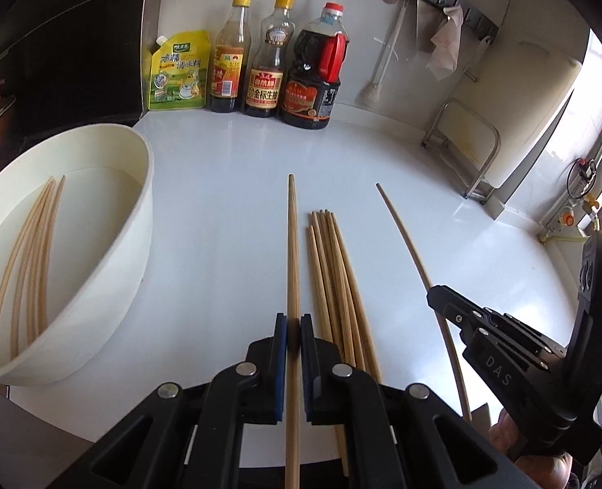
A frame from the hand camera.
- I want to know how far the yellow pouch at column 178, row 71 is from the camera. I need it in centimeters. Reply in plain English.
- It's 36.8 centimeters away.
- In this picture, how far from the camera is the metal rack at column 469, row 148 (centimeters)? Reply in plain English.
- About 42.4 centimeters from the camera.
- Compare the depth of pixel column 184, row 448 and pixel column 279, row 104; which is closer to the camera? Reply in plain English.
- Pixel column 184, row 448, by the look of it.
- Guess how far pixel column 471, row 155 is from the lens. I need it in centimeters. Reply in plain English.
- That's 42.3 centimeters.
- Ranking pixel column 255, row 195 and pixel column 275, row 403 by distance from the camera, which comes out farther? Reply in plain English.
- I'd go with pixel column 255, row 195.
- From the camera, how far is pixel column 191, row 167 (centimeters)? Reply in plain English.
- 29.7 centimeters.
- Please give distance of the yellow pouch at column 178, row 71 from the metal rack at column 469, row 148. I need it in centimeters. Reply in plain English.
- Best guess: 62.6 centimeters.
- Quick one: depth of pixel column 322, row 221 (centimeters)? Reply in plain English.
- 27.7 centimeters from the camera.
